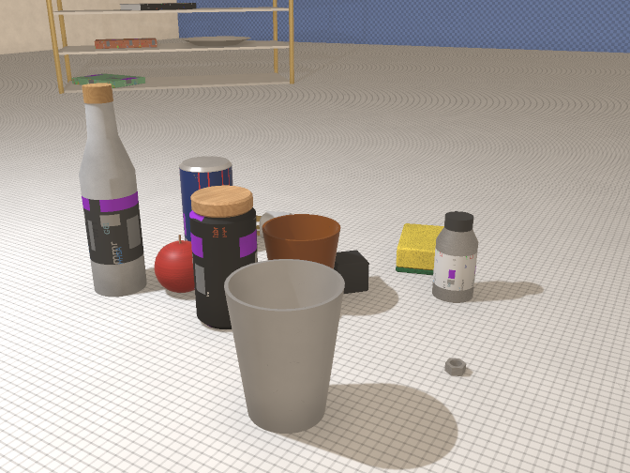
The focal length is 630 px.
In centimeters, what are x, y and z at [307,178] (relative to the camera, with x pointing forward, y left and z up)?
(115.4, 1.3, 10.6)

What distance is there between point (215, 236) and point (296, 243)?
84 millimetres

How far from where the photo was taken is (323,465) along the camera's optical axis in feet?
1.49

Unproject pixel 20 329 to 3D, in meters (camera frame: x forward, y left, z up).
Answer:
(0.630, 0.302, -0.096)

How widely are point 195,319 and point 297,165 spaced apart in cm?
63.8

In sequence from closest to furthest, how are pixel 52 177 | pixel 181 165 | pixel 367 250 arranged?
pixel 181 165 → pixel 367 250 → pixel 52 177

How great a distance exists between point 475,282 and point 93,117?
1.527ft

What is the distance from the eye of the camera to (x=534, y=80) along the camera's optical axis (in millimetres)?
2427

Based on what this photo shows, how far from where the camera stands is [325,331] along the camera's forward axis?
456 millimetres

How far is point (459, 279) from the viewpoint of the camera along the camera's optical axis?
2.239 feet

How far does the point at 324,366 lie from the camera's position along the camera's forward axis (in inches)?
18.63

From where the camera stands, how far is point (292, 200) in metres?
1.03

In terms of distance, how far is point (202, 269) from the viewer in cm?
61.1

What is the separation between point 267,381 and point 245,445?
0.05 m

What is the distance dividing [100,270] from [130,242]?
0.154 feet

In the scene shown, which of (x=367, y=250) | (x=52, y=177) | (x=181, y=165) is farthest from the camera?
(x=52, y=177)

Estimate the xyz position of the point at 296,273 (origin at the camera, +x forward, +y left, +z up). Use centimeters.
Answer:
(51.5, 1.5, -3.0)

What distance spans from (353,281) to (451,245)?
0.376 feet

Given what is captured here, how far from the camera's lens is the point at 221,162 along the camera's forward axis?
0.78 m

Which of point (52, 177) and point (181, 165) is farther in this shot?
point (52, 177)

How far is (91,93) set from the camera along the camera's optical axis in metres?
0.63

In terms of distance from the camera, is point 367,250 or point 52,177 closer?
point 367,250
